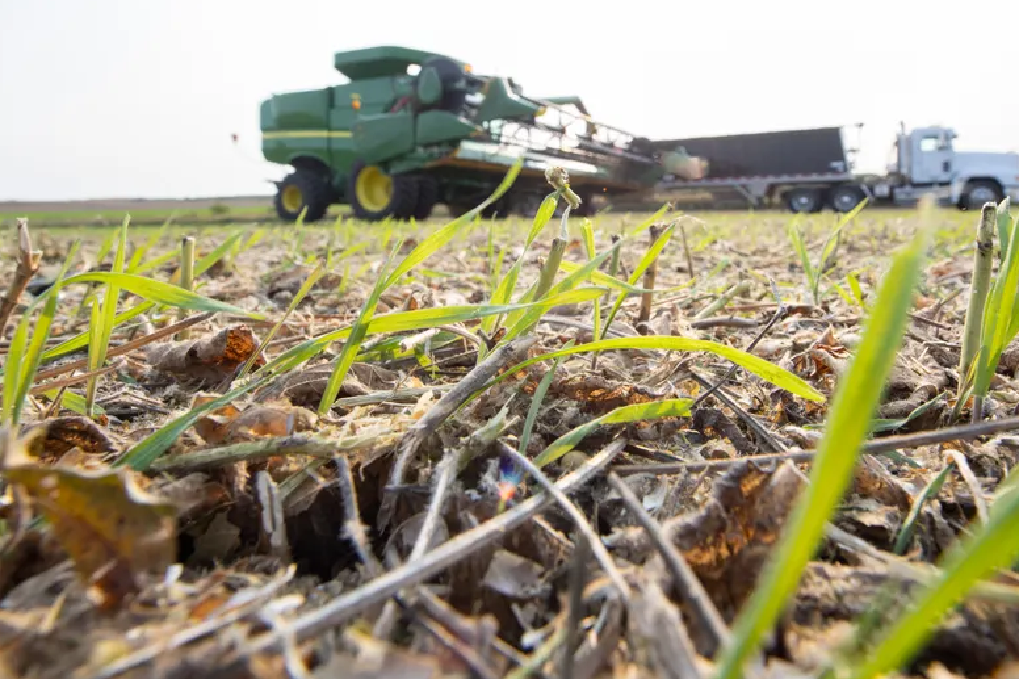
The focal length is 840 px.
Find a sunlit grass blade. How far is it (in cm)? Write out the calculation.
Position in the image: (305, 356)
Edge pixels: (120, 460), (588, 290)
Span in the image = sqrt((588 - 120)^2 + (460 - 290)^2) = 498 px
Real span: about 18.2 cm
Depth = focal length * real span / span in the image = 840 * 18.2 / 498 = 30.7 cm
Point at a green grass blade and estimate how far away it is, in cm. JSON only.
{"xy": [829, 460], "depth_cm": 15.1}
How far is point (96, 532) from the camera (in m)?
0.218
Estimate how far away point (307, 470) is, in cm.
27.2
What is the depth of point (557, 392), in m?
0.356
